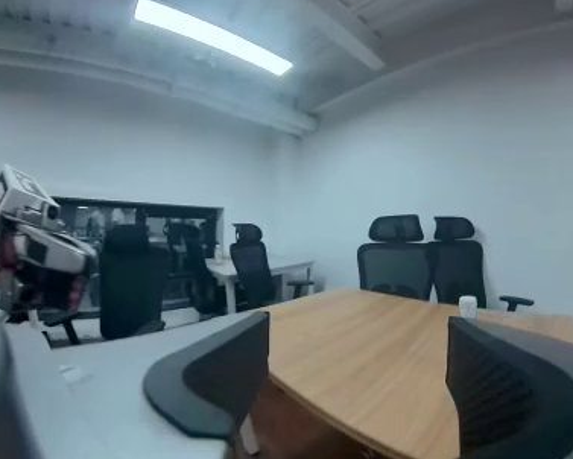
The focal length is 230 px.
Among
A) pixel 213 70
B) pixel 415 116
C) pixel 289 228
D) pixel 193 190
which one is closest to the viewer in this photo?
pixel 415 116

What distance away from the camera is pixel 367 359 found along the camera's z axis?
1.622 ft

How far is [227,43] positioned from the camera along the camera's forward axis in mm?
1174

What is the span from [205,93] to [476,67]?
2.135 m

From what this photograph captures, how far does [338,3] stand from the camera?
1185mm

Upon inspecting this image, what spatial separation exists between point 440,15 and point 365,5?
58.3cm

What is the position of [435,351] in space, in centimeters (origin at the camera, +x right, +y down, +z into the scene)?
(35.2, 32.1, 45.8)

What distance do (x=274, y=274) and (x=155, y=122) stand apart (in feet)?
6.105

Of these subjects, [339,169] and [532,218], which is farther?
[339,169]

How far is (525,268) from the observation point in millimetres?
832

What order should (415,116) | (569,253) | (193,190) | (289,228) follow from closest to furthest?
(569,253), (415,116), (193,190), (289,228)

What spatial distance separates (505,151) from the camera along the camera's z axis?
2.921 feet

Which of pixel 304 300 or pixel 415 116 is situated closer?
pixel 304 300

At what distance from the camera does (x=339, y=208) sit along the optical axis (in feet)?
6.847

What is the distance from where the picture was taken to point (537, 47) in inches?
23.24

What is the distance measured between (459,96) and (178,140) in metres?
2.513

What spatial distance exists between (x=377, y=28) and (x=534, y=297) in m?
2.270

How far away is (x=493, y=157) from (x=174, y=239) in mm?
2721

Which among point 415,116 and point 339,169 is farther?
point 339,169

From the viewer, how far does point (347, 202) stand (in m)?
2.003

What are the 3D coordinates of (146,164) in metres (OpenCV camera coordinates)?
(-1.360, -0.583, 2.131)

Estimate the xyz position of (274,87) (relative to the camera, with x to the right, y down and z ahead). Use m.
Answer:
(-0.207, -1.558, 2.349)

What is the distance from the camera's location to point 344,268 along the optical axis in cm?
206.1
